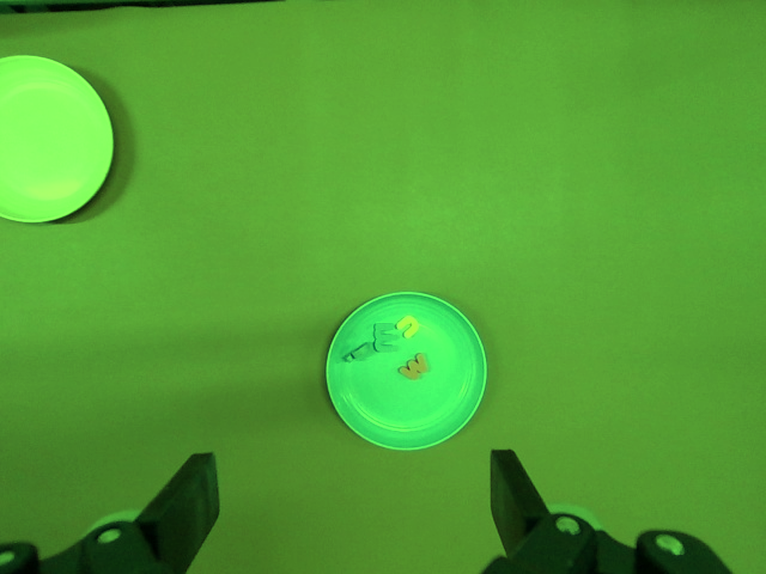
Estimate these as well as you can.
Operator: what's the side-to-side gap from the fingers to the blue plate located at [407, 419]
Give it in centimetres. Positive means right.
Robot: +4.2
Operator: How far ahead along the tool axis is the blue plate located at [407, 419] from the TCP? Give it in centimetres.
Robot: 40.9
